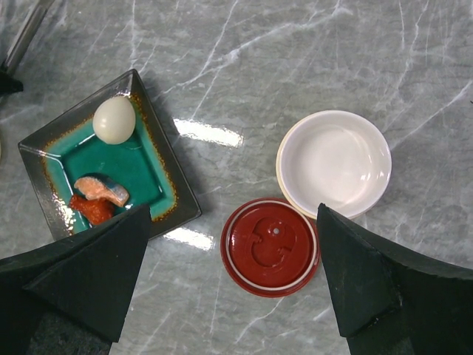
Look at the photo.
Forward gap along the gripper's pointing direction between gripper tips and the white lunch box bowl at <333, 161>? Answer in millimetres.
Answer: 143 millimetres
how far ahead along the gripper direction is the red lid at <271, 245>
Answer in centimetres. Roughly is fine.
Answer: 8 centimetres
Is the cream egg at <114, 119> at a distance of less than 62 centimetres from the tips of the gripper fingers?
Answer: yes
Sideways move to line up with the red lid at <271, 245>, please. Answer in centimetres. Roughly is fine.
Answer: right: 4 centimetres
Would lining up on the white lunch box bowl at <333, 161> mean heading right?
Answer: yes
